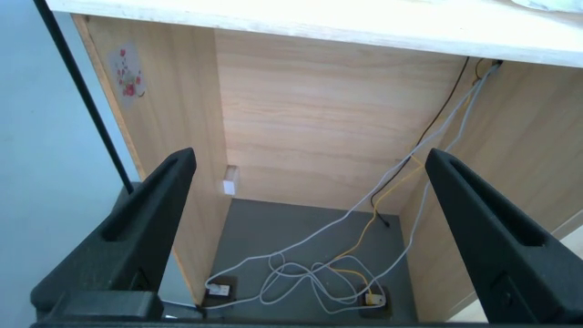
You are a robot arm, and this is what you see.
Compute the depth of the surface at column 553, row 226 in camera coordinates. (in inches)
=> 23.7 inches.
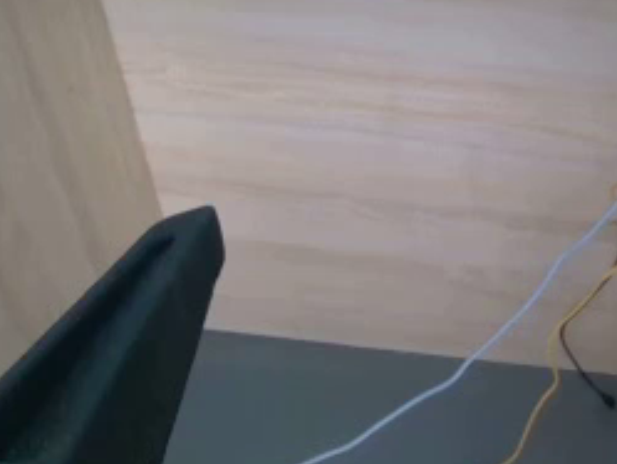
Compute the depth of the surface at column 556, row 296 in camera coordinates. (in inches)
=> 46.6 inches.
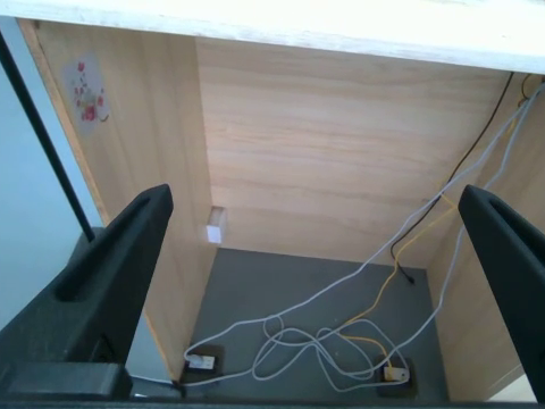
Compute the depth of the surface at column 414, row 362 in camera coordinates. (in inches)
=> 43.8 inches.
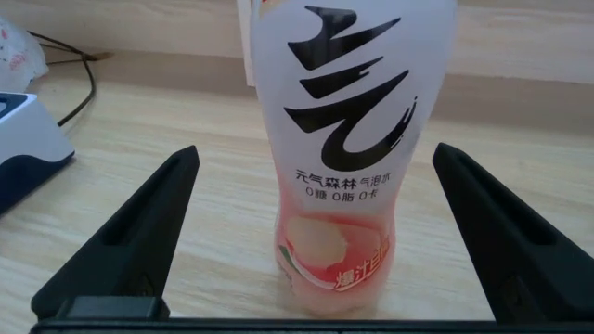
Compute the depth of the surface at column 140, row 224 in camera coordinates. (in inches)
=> 3.3 inches.
